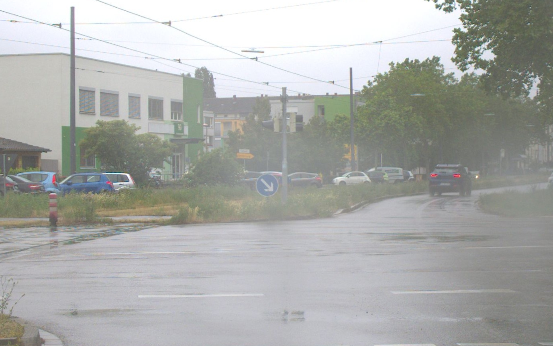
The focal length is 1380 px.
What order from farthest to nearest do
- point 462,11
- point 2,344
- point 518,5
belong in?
point 462,11
point 518,5
point 2,344

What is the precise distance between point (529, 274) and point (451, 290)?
240 cm

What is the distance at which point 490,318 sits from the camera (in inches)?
540

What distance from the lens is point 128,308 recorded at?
14.5 meters

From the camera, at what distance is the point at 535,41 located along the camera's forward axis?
56.5m

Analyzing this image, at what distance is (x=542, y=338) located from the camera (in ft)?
38.8

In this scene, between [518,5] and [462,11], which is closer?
[518,5]

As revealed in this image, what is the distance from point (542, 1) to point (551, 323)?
37515mm

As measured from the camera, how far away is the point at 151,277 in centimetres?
1816

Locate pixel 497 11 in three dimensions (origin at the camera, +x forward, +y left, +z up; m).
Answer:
(52.66, -8.43, 6.13)

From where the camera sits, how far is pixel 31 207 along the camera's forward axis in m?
42.2

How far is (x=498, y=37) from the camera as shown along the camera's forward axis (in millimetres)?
57132

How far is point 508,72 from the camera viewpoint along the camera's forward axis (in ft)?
193

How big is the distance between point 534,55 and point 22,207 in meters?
23.9

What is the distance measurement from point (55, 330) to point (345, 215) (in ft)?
87.7

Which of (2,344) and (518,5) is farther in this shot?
(518,5)

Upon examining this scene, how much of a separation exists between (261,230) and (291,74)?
793cm

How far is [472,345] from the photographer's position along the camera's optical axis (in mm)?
11540

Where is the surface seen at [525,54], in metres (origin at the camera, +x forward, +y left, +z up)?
(55.93, -10.10, 4.75)

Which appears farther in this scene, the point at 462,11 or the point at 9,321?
the point at 462,11

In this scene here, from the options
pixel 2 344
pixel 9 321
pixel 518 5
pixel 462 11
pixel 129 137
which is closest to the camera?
pixel 2 344

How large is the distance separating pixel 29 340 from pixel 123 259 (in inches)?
388

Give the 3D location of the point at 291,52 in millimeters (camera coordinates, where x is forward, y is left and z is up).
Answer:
(36046, -395, 3145)
